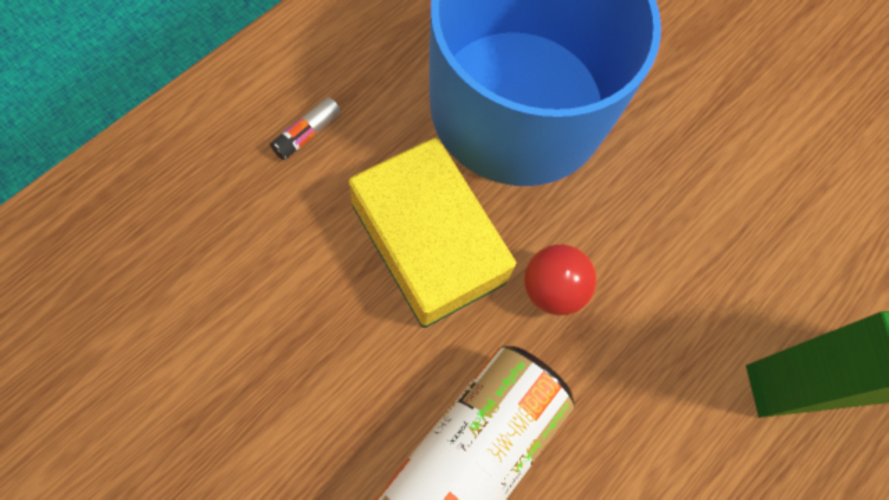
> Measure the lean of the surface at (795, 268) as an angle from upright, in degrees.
90°
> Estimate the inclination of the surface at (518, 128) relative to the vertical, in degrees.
1°
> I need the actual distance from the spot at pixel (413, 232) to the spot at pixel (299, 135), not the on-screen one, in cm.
11 cm
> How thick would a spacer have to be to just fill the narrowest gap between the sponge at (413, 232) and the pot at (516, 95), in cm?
1 cm
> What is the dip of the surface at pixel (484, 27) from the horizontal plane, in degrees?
86°
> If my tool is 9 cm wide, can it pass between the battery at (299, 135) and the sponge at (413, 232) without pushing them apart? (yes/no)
no
